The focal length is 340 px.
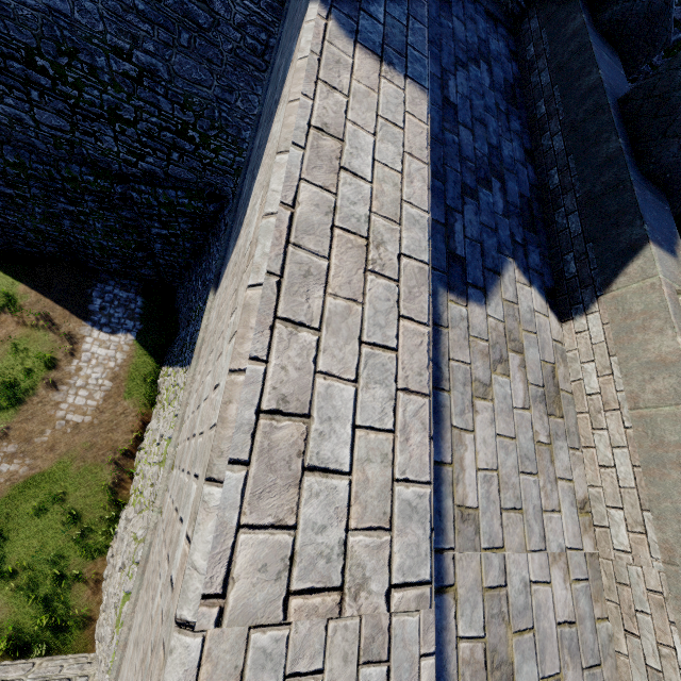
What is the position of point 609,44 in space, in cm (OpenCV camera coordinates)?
(430, -474, 545)

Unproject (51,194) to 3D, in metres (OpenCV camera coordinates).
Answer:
(-10.19, -5.16, 12.02)

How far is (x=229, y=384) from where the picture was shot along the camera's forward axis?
1278 mm

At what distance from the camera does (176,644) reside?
0.99 meters

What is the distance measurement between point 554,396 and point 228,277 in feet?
12.1

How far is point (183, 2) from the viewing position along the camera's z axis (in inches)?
277

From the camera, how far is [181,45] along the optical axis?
305 inches

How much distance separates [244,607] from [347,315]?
1125 millimetres

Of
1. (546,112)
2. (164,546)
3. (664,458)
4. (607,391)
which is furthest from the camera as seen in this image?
(546,112)

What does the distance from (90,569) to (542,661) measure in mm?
15365

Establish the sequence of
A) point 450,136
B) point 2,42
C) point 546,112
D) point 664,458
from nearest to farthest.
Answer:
point 664,458, point 450,136, point 546,112, point 2,42

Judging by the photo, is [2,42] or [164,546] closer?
[164,546]

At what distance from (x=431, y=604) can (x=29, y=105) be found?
14302mm

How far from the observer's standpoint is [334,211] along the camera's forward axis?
1.72 m

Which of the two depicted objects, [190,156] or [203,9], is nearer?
[203,9]

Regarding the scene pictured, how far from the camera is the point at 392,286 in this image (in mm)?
1753

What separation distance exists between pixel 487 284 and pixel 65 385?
1600cm

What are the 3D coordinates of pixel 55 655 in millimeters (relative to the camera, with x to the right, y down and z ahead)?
(-9561, 10598, 11438)

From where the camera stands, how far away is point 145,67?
27.1 feet

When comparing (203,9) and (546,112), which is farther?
(203,9)

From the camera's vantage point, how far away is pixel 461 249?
383 cm

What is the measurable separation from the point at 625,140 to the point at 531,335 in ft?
9.38

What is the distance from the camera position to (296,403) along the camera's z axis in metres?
1.33
